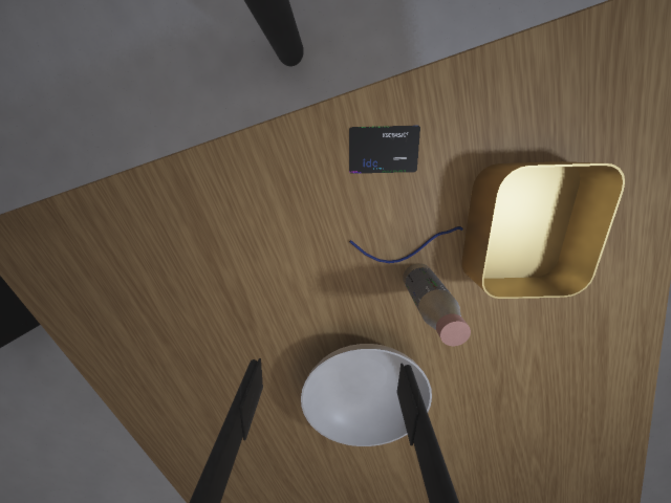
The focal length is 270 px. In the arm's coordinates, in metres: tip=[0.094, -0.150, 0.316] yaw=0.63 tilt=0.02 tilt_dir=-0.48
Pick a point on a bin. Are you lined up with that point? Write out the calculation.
Bin: pixel (539, 226)
Spot straight below the gripper: (333, 236)
Error right in the image ~ 0.278 m
Error up in the image ~ 0.024 m
Image right, in the arm's axes = (cos(yaw), sin(yaw)) = (cos(0.63), sin(0.63)) = (0.808, 0.589)
Image up, in the arm's axes = (-sin(yaw), cos(yaw)) = (-0.589, 0.808)
Move = error right * image right + error up * image up = 0.278 * (0.808, 0.589) + 0.024 * (-0.589, 0.808) = (0.210, 0.183) m
Goal = tip + move = (0.094, -0.150) + (0.210, 0.183) = (0.304, 0.033) m
Length of the move = sqrt(0.210**2 + 0.183**2) = 0.279 m
Lined up (within 0.02 m)? 0.279 >= 0.02, so no
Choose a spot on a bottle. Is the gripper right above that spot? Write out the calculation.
Bottle: pixel (436, 304)
Spot straight below the gripper: (333, 236)
Error right in the image ~ 0.114 m
Error up in the image ~ -0.042 m
Image right, in the arm's axes = (cos(yaw), sin(yaw)) = (cos(0.63), sin(0.63)) = (0.808, 0.589)
Image up, in the arm's axes = (-sin(yaw), cos(yaw)) = (-0.589, 0.808)
Move = error right * image right + error up * image up = 0.114 * (0.808, 0.589) + (-0.042) * (-0.589, 0.808) = (0.117, 0.033) m
Goal = tip + move = (0.094, -0.150) + (0.117, 0.033) = (0.211, -0.117) m
Length of the move = sqrt(0.117**2 + 0.033**2) = 0.122 m
Lined up (within 0.02 m)? 0.122 >= 0.02, so no
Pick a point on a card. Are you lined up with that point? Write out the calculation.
Card: pixel (384, 149)
Spot straight below the gripper: (333, 236)
Error right in the image ~ 0.059 m
Error up in the image ~ 0.115 m
Image right, in the arm's axes = (cos(yaw), sin(yaw)) = (cos(0.63), sin(0.63)) = (0.808, 0.589)
Image up, in the arm's axes = (-sin(yaw), cos(yaw)) = (-0.589, 0.808)
Move = error right * image right + error up * image up = 0.059 * (0.808, 0.589) + 0.115 * (-0.589, 0.808) = (-0.020, 0.128) m
Goal = tip + move = (0.094, -0.150) + (-0.020, 0.128) = (0.074, -0.022) m
Length of the move = sqrt((-0.020)**2 + 0.128**2) = 0.130 m
Lined up (within 0.02 m)? 0.130 >= 0.02, so no
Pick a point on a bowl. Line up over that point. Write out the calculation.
Bowl: pixel (360, 395)
Spot straight below the gripper: (333, 236)
Error right in the image ~ 0.055 m
Error up in the image ~ -0.286 m
Image right, in the arm's axes = (cos(yaw), sin(yaw)) = (cos(0.63), sin(0.63)) = (0.808, 0.589)
Image up, in the arm's axes = (-sin(yaw), cos(yaw)) = (-0.589, 0.808)
Move = error right * image right + error up * image up = 0.055 * (0.808, 0.589) + (-0.286) * (-0.589, 0.808) = (0.213, -0.199) m
Goal = tip + move = (0.094, -0.150) + (0.213, -0.199) = (0.307, -0.349) m
Length of the move = sqrt(0.213**2 + (-0.199)**2) = 0.291 m
Already lined up (within 0.02 m)? 0.291 >= 0.02, so no
